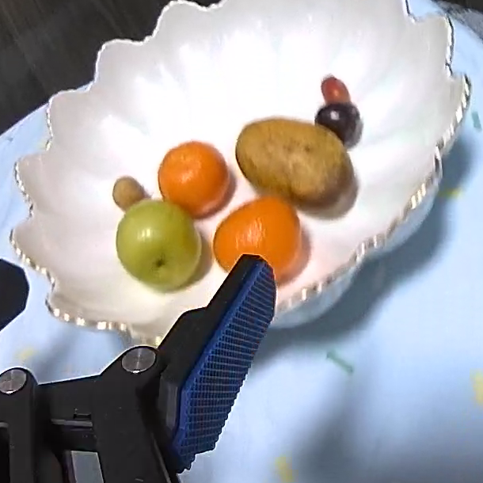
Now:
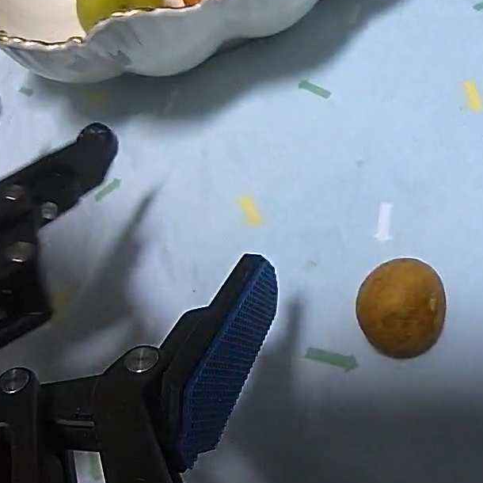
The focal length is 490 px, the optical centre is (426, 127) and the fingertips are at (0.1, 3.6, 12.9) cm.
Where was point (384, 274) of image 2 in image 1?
out of view
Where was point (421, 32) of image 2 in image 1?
[441, 305]
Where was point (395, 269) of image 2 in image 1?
out of view
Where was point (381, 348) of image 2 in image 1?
out of view
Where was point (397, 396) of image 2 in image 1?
out of view
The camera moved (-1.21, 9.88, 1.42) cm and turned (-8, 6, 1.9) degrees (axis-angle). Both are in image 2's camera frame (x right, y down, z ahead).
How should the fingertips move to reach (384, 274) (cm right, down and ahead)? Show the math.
In image 1: out of view, so can't triangulate
Depth ≈ 13.3 cm
Right of the camera = (x - centre x) · depth / focal length = (384 - 426) · 13.3 / 490 = -1.1 cm
Down from the camera = (y - centre y) · depth / focal length = (274 - 127) · 13.3 / 490 = 4.0 cm
From the fingertips = (right, down, depth) - fingertips = (-1.1, 4.0, 13.3) - (0.1, 3.6, 12.9) = (-1.2, 0.4, 0.4) cm
Would closing now pinch that exact spot? yes
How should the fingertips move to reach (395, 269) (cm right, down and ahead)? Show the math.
In image 1: out of view, so can't triangulate
Depth ≈ 13.3 cm
Right of the camera ≈ -0.9 cm
Down from the camera ≈ 4.0 cm
From the fingertips = (right, down, depth) - fingertips = (-0.9, 4.0, 13.3) - (0.1, 3.6, 12.9) = (-1.0, 0.4, 0.4) cm
Would closing now pinch that exact spot? yes
